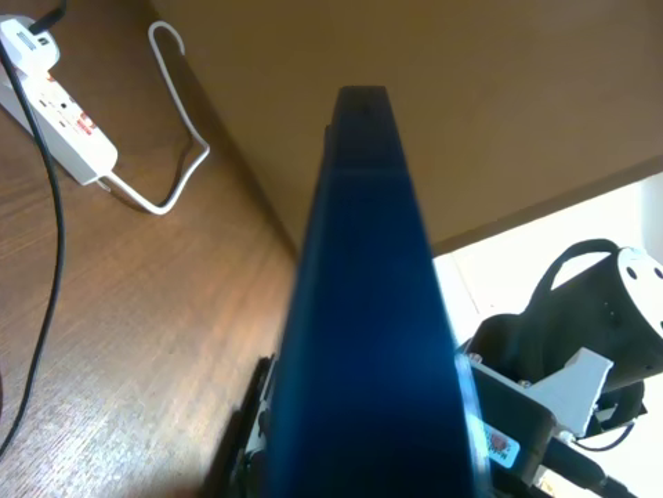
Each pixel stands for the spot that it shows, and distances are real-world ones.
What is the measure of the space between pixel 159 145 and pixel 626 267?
603mm

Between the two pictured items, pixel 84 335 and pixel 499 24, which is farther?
pixel 499 24

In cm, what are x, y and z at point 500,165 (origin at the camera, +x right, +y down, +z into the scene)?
(32.1, -15.8, 82.6)

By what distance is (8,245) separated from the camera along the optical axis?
1.237 ft

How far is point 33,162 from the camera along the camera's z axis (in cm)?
43.5

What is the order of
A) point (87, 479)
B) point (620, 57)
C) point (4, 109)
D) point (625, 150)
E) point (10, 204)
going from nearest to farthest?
1. point (87, 479)
2. point (10, 204)
3. point (4, 109)
4. point (620, 57)
5. point (625, 150)

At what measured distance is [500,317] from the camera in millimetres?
261

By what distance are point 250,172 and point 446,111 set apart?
15.71 inches

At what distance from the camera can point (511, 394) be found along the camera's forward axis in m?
0.14

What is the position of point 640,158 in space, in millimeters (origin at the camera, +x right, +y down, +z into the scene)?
(573, -168, 785)

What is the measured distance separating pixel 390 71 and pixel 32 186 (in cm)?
59.0

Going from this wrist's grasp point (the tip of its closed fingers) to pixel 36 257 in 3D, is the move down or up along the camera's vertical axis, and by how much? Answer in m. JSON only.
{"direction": "up", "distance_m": 0.026}

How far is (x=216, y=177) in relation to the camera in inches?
30.02

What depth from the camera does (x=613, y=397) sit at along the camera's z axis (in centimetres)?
25.4

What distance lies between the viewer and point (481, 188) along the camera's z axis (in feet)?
2.78

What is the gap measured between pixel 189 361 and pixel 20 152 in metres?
0.26

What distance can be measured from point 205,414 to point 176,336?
0.09 metres

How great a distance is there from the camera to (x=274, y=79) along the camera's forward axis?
84.0 cm

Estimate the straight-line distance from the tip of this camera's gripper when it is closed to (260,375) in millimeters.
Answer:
569

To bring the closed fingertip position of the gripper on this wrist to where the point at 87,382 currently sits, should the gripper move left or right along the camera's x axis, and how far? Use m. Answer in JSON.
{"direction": "left", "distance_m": 0.209}

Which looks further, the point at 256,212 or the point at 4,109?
the point at 256,212

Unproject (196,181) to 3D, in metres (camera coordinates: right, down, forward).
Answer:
(-0.202, -0.101, 0.697)

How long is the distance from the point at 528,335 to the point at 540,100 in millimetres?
683

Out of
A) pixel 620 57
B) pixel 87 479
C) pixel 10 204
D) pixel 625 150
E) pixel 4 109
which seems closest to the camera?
pixel 87 479

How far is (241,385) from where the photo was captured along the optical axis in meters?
0.58

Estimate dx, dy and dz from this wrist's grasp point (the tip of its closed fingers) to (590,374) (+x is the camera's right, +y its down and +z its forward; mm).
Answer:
(88, 12, 61)
